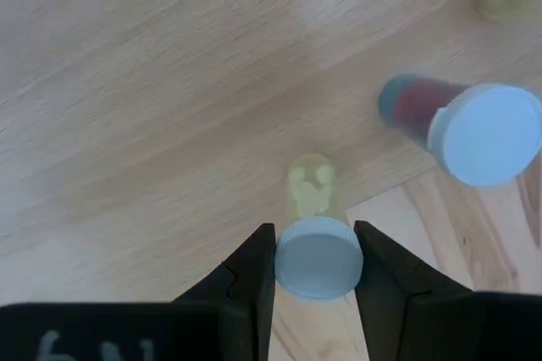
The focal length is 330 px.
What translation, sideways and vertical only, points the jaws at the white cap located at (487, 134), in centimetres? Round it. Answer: Right: 4 centimeters; up: 4 centimeters.
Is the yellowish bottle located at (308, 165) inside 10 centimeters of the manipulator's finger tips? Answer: Yes.
